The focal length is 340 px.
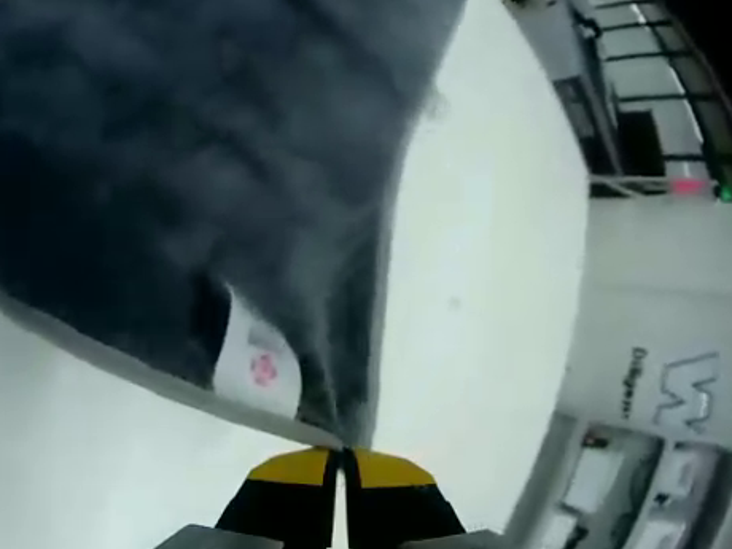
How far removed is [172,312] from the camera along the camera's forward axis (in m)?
0.177

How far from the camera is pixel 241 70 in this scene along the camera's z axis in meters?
0.200

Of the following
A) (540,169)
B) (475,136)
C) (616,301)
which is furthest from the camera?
(616,301)

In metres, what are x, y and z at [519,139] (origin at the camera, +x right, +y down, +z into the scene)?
(0.262, -0.229, 0.496)

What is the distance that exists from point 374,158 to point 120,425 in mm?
280

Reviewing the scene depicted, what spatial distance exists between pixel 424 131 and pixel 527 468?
0.752 m

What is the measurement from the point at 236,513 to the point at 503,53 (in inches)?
27.62

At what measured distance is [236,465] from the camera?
201 mm

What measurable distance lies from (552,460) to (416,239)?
7.484 ft

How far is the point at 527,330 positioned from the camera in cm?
51.3

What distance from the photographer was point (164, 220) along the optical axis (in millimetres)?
173

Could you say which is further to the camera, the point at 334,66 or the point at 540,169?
the point at 540,169

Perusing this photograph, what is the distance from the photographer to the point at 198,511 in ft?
0.585

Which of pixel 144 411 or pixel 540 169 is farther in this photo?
pixel 540 169

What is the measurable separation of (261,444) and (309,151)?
0.724 ft

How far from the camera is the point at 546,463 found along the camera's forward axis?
178.9cm

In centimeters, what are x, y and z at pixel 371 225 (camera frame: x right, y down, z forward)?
(0.5, -4.1, 27.9)

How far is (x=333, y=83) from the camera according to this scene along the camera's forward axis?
0.253m

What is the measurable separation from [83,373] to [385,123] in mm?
305

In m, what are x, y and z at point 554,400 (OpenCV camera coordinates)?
(0.472, 0.296, 0.695)

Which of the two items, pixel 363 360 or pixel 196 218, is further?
pixel 363 360

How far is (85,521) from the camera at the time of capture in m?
0.119

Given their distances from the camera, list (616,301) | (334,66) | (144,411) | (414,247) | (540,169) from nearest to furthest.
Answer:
1. (144,411)
2. (334,66)
3. (414,247)
4. (540,169)
5. (616,301)
